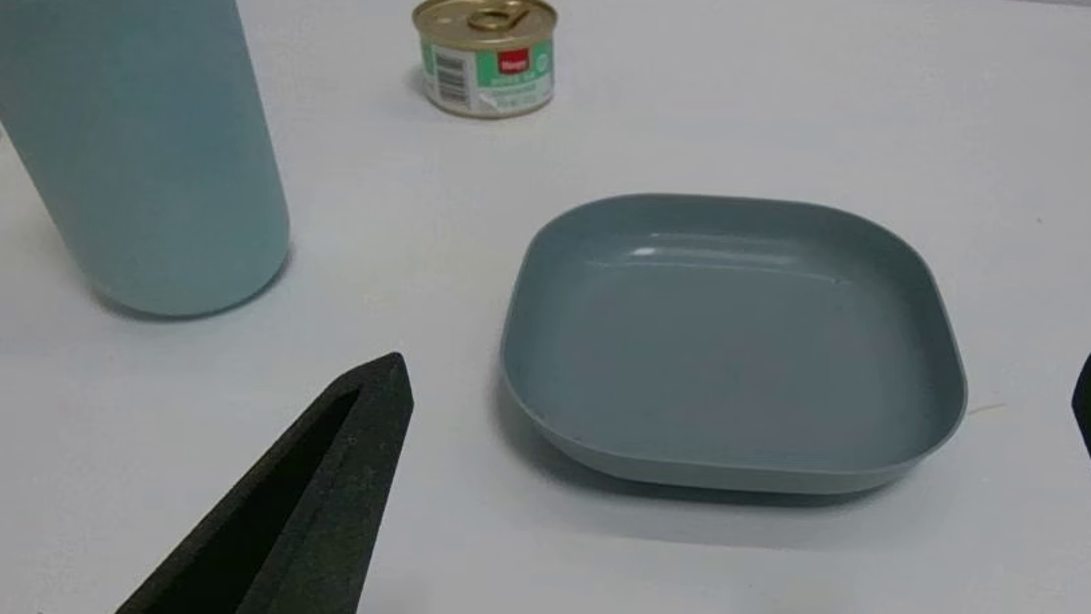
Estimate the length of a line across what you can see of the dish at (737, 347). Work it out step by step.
True span ≈ 13.9 cm
Edge pixels: (505, 328), (962, 361)
Span in the image = √((962 − 505)² + (361 − 328)²) = 458 px
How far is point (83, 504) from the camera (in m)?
0.234
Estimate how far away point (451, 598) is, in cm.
22.0
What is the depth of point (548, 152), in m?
0.389
